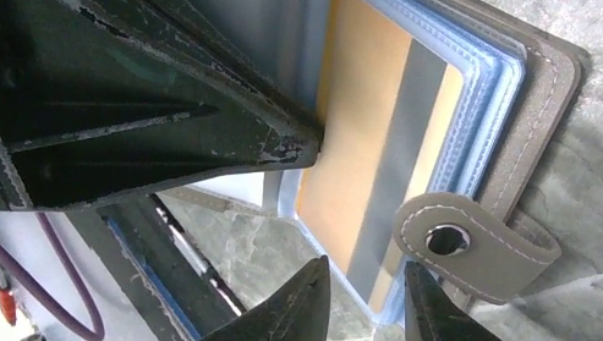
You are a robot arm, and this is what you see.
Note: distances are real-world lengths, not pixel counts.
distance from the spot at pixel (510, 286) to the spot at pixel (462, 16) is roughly 6.4 cm
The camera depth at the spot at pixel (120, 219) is 35.7 cm.
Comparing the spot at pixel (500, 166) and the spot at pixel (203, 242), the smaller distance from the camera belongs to the spot at pixel (500, 166).
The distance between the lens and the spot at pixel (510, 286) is 12.0 cm.
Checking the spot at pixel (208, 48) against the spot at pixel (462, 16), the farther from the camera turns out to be the spot at pixel (208, 48).
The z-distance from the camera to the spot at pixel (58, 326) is 66.1 cm.
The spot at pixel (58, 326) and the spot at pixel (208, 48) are 61.6 cm apart.
